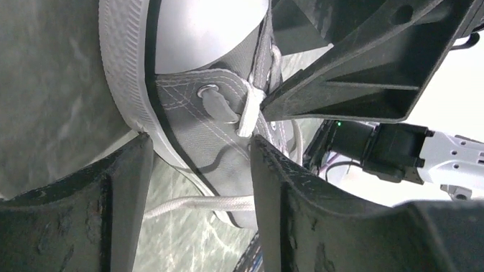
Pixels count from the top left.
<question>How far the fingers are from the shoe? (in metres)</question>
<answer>I estimate 0.044 m.</answer>
